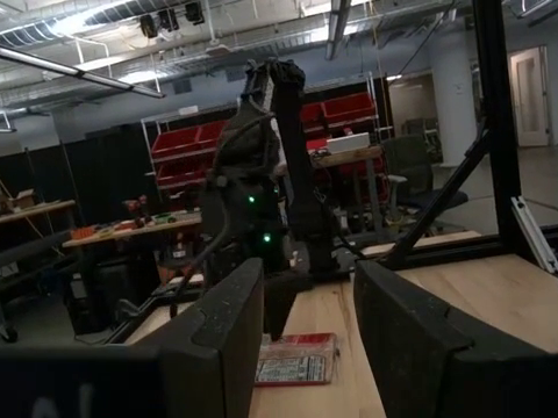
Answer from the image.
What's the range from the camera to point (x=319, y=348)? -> ~51.7 cm
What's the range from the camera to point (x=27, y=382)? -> ~3.5 cm
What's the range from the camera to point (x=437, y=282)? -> ~65.5 cm
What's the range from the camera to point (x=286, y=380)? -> ~46.1 cm
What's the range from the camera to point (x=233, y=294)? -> ~8.0 cm
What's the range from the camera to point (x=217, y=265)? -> ~44.5 cm
